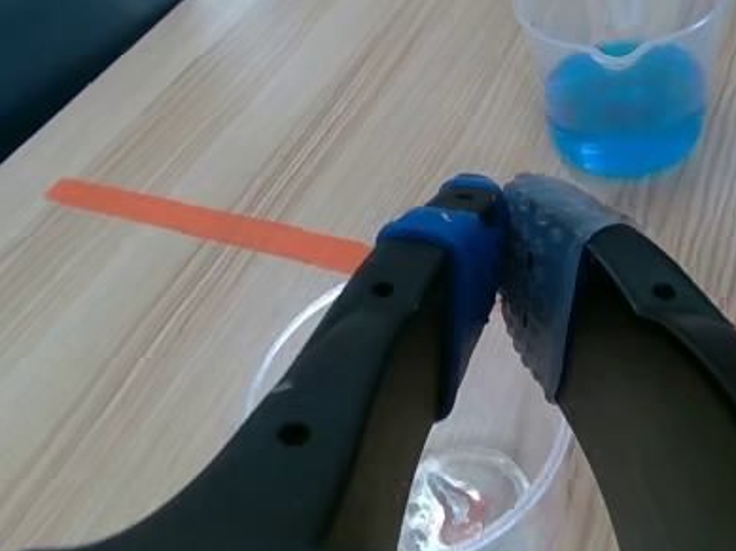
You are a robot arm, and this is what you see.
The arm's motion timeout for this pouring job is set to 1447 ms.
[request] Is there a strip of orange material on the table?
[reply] Yes, an orange strip lies across the wooden surface.
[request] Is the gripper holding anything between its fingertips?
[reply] No, the fingertips are together with nothing visible between them.
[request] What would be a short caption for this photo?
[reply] Robot gripper above clear cups on a wooden table
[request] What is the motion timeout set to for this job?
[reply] 1447 ms
[request] The point at (239,97) and the spot at pixel (458,508): distance? (Unit: centimetres)
[reply] 32.3 centimeters
